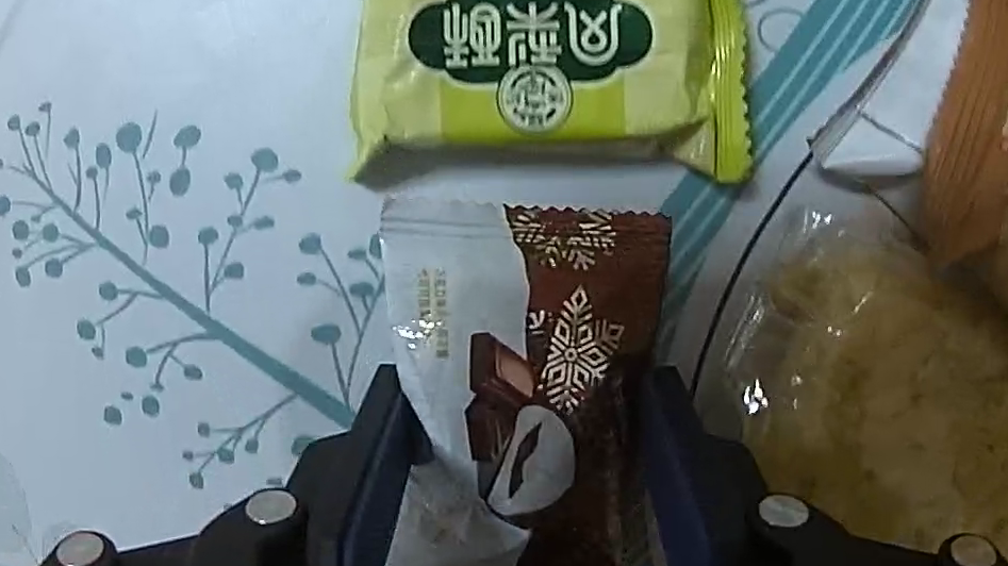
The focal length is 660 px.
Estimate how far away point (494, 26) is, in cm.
10.5
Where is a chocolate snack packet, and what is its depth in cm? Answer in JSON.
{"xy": [524, 315], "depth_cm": 10.1}
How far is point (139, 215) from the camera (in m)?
0.12
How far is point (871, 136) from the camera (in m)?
0.11
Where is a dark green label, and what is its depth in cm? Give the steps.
Position in the image: (471, 36)
Edge pixels: (408, 35), (651, 30)
Span in pixels = √((651 − 408)² + (35 − 30)²) = 243 px
Physical span ≈ 4.1 cm
Depth = focal length × physical span / span in pixels = 660 × 4.1 / 243 = 11.1 cm
